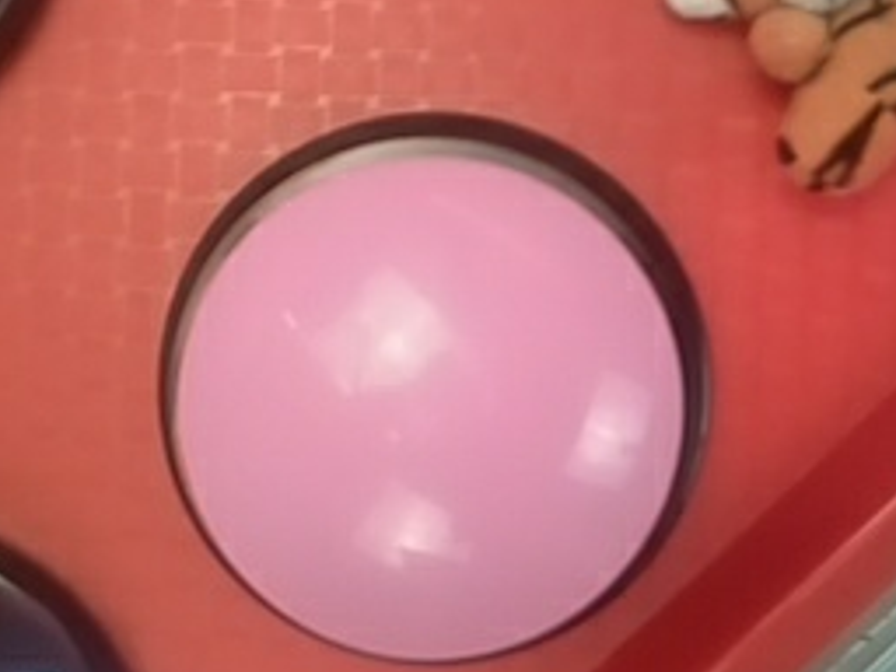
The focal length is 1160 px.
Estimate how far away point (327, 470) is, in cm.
16.0
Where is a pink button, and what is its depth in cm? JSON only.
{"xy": [428, 390], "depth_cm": 16.0}
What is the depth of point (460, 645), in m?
0.16
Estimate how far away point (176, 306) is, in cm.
17.4
